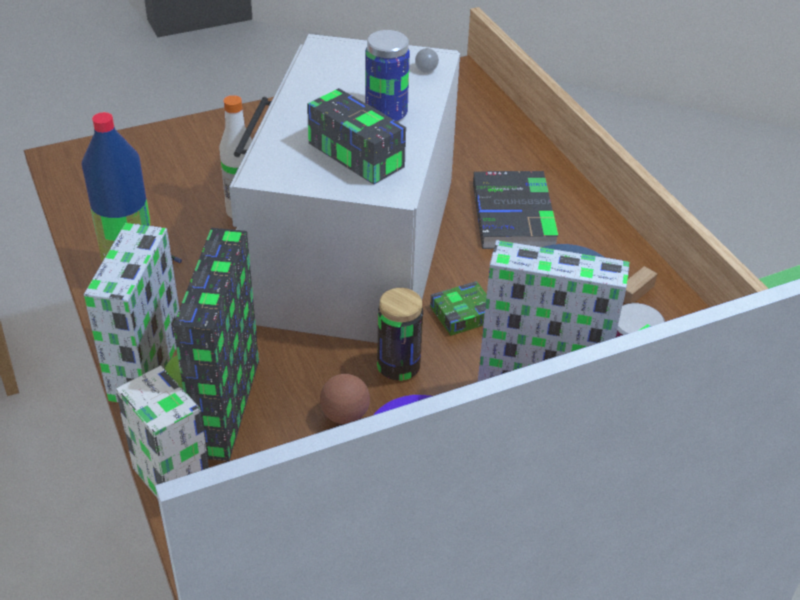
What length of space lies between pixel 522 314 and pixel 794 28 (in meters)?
2.641

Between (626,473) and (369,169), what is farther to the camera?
(369,169)

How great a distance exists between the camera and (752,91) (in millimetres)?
3874

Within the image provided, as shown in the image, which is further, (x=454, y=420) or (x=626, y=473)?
(x=626, y=473)

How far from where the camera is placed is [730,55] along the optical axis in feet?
12.518

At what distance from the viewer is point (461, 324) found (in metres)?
1.738

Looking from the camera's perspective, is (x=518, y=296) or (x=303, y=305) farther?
(x=303, y=305)

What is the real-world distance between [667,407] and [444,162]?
739mm

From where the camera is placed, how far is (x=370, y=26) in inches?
166.68

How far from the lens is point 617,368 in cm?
117.0

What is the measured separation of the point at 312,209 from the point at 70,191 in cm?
64.8

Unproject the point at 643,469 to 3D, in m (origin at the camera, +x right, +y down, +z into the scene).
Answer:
(0.299, 0.208, 1.336)

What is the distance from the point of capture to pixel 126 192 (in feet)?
5.503

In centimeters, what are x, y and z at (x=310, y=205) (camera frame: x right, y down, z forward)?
(-12.9, -13.6, 156.8)

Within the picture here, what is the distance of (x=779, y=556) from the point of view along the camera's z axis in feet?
5.561

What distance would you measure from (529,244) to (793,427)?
2.025ft

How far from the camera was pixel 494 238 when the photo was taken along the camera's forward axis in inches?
74.68
